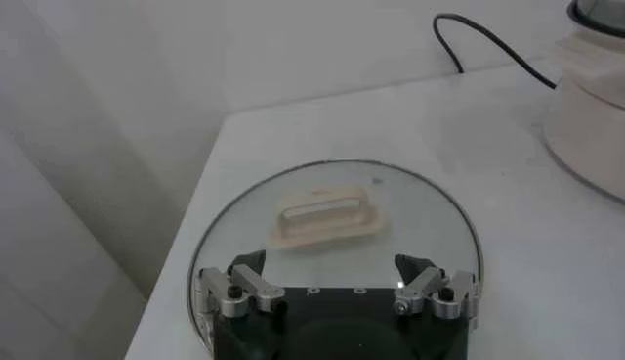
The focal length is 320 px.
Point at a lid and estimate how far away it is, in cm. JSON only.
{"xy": [339, 214], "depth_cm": 28.6}
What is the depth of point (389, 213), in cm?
33.7
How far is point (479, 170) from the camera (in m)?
0.375
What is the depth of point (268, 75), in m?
0.583
